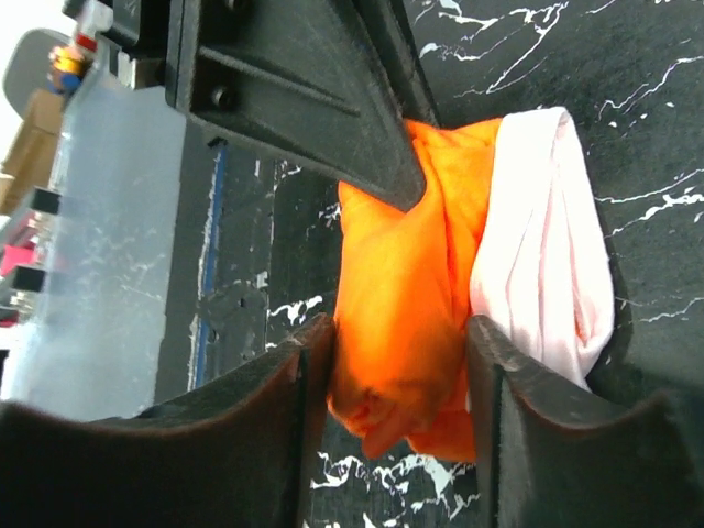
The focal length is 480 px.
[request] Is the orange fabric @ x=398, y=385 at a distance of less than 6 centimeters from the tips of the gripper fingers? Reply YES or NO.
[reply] YES
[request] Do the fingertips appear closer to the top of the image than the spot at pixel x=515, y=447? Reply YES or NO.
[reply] YES
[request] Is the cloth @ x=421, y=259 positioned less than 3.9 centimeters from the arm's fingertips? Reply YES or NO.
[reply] YES
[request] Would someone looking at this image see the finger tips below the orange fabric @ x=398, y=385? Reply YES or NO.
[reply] NO
